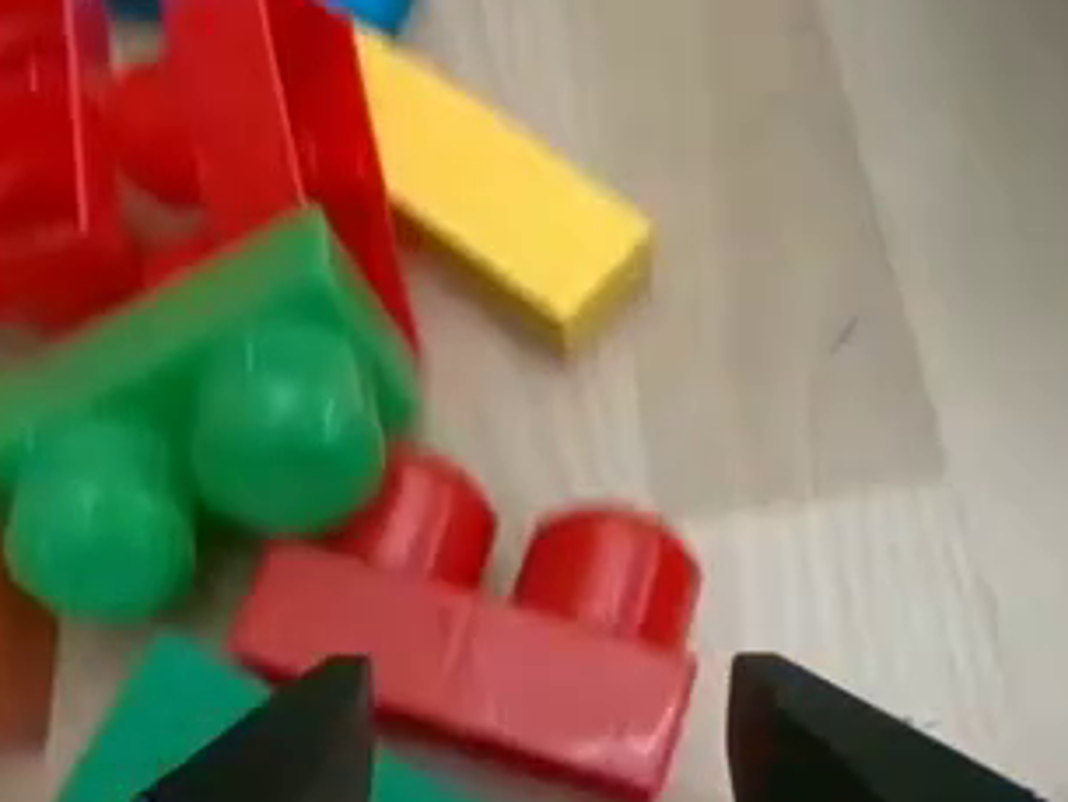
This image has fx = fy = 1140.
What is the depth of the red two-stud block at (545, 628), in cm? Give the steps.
True size ≈ 5.9 cm
Endpoints: (287, 542), (692, 677)
Size in pixels = √((692 − 287)² + (677 − 542)²) = 427 px
Depth = focal length × true size ÷ size in pixels = 1140 × 5.9 ÷ 427 = 15.8 cm
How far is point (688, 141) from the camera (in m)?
0.211
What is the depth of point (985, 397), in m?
0.189
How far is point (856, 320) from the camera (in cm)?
19.6
